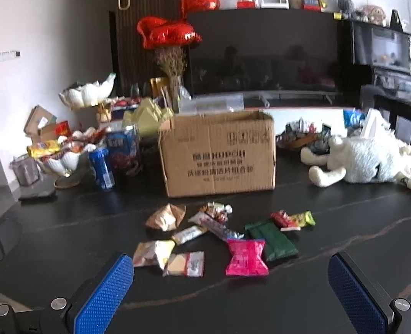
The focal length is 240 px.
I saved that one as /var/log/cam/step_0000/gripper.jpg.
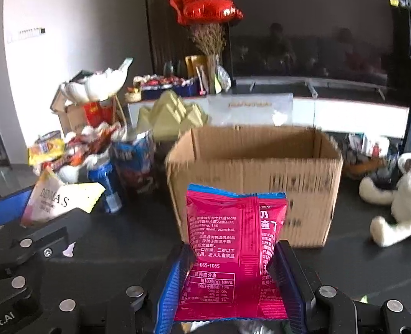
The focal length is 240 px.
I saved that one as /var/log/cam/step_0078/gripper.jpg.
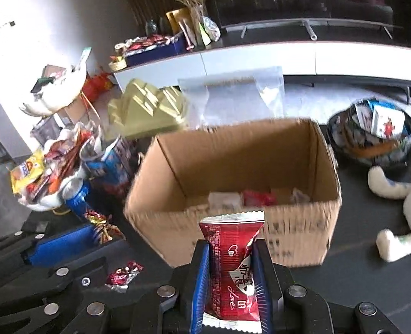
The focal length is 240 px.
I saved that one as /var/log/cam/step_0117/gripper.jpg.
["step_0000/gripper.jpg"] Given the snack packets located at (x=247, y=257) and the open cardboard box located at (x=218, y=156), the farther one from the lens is the open cardboard box.
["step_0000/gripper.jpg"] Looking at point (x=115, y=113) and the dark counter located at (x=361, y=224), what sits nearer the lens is the dark counter located at (x=361, y=224).
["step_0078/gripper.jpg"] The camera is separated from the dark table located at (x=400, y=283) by 0.23 meters.
